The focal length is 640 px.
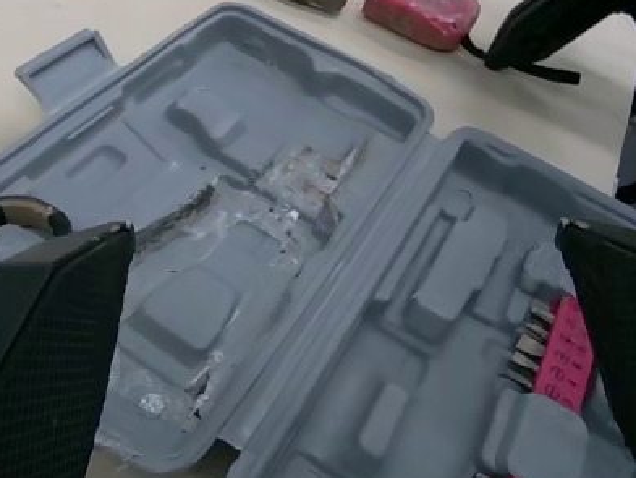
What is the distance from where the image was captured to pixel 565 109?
0.349 metres

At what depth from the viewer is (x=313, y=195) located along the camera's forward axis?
25.4 cm

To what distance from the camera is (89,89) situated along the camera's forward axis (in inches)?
9.50

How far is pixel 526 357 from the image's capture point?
0.225 meters

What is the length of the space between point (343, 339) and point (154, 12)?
0.695 ft

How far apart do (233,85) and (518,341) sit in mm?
161

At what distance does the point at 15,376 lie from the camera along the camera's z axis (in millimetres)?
63

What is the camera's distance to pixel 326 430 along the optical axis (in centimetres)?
19.5

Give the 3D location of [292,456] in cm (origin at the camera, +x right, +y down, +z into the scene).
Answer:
(-0.8, 6.2, 18.7)

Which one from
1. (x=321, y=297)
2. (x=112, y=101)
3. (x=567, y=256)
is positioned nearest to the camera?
(x=567, y=256)

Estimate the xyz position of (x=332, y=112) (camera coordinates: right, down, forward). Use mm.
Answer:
(6, -58, 287)

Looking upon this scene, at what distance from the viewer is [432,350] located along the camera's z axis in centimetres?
22.0

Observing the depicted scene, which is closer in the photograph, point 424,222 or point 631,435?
point 631,435

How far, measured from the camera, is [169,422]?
0.622 feet

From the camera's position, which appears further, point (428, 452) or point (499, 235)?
point (499, 235)

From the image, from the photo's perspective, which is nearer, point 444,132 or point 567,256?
point 567,256

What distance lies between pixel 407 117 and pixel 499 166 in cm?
4.6

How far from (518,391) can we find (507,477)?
33 millimetres

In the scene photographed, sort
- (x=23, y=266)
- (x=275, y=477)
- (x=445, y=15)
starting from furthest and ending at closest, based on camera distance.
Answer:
(x=445, y=15), (x=275, y=477), (x=23, y=266)

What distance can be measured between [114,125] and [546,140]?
214 mm

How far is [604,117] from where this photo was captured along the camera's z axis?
35.3 cm

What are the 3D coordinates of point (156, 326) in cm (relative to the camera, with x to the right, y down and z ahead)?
(-5.3, 2.8, 20.6)

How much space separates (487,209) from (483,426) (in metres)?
0.092
